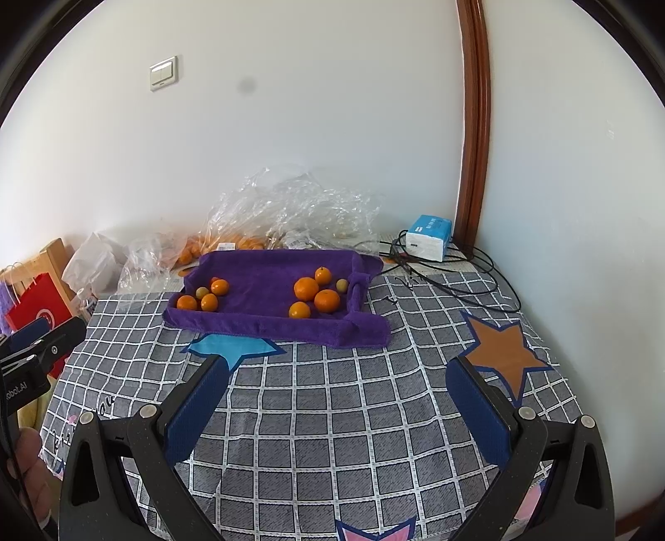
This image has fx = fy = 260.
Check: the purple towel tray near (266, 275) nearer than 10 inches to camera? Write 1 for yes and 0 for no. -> 0
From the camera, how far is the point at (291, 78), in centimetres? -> about 45.5 centimetres
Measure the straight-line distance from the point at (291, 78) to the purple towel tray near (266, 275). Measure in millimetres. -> about 473 millimetres
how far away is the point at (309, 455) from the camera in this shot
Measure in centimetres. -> about 23.1 centimetres
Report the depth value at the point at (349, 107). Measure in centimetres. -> about 50.9 centimetres
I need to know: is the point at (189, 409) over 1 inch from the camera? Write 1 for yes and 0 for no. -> 1
